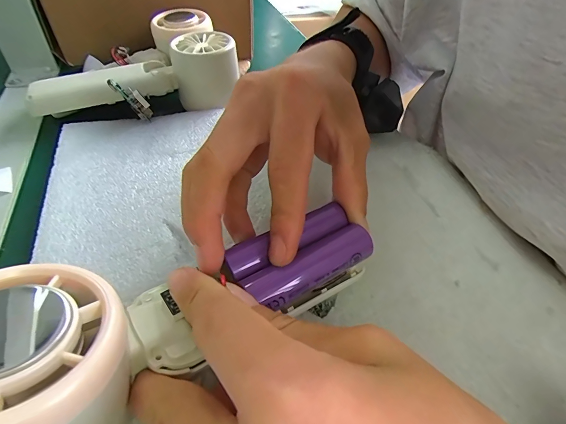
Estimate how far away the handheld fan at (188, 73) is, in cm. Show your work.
Edge pixels: (27, 87), (238, 69)
Physical span ≈ 17.3 cm
Span in the image = sqrt((238 - 27)^2 + (87 - 69)^2) = 212 px
Focal length ≈ 330 px
Depth = focal length * physical span / span in the image = 330 * 17.3 / 212 = 26.9 cm
